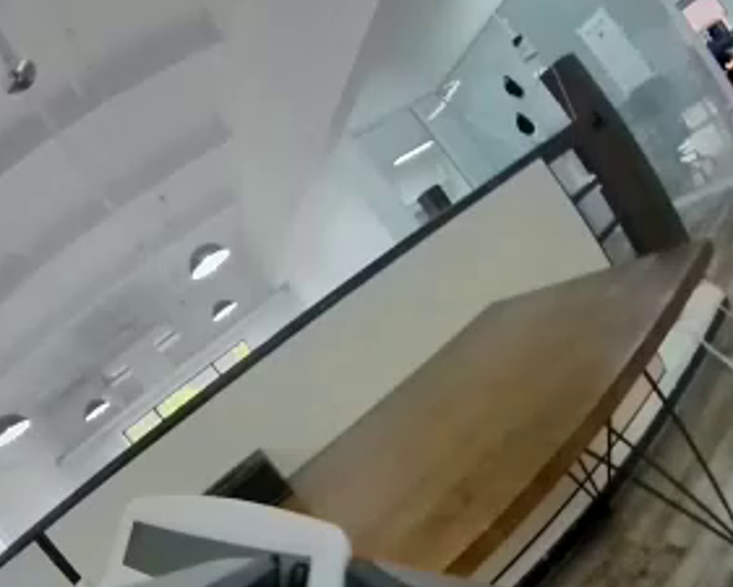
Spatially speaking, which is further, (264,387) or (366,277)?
(366,277)

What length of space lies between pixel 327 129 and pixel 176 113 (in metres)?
1.630

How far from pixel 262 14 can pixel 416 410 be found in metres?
3.190

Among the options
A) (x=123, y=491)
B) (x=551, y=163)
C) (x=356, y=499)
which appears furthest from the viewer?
(x=551, y=163)

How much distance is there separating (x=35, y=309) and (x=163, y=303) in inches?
74.77

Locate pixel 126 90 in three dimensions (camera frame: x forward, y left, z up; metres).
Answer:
(2.991, 2.033, 1.880)

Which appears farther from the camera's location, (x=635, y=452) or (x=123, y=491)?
(x=635, y=452)

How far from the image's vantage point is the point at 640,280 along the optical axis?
58.9 cm

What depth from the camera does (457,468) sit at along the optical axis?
450 millimetres

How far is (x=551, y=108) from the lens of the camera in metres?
3.662

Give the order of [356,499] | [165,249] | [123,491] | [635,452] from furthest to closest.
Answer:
[165,249] → [635,452] → [123,491] → [356,499]

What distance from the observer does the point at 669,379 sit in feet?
4.177

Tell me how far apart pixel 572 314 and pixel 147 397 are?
20.734 ft

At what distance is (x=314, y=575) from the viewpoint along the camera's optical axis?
3.66 inches

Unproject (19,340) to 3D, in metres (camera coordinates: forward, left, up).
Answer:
(3.685, 4.175, -0.414)

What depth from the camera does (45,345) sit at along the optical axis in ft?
13.416

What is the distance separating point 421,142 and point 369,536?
4.435 m

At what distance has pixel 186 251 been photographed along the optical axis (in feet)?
16.434

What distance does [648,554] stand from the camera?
78.6 cm

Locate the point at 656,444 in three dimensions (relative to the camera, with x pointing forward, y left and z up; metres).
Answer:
(1.153, -1.015, -0.476)

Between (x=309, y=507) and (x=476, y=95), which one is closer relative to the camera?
(x=309, y=507)

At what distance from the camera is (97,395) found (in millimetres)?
5085

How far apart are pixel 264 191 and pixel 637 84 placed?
160.52 inches
